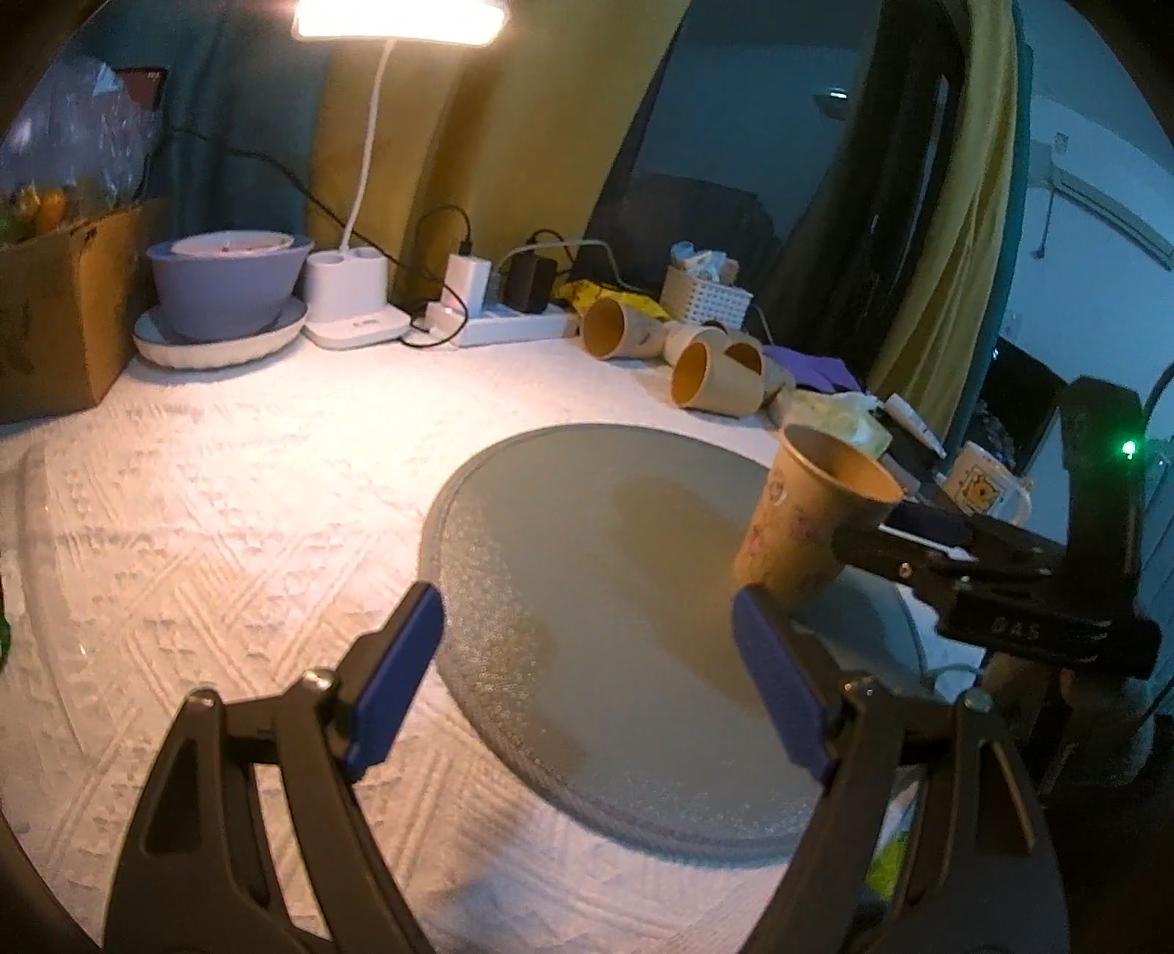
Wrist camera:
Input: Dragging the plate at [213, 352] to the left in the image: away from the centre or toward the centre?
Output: away from the centre
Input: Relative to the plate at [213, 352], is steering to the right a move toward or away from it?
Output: away from
